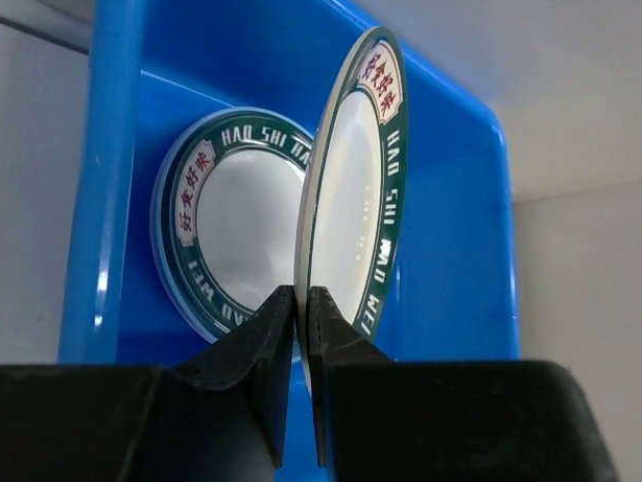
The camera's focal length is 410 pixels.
Query: Check: the stacked plate at (237, 223) nearer than 10 centimetres to camera? (Y/N)
Result: N
Query: How far is the dark-banded plate at (354, 191) from me, looking through this camera? Use a full sentence.
Result: Looking through the camera, the dark-banded plate at (354, 191) is about 23.1 centimetres away.
Query: How far away from the viewer does the point at (557, 55) sit? Use a full sentence.
Result: Relative to the camera, the point at (557, 55) sits at a depth of 32.5 centimetres.
Query: The point at (456, 268) vs the point at (608, 367), which is nearer the lens? Use a full sentence.
Result: Between the point at (608, 367) and the point at (456, 268), the nearer to the camera turns out to be the point at (456, 268).
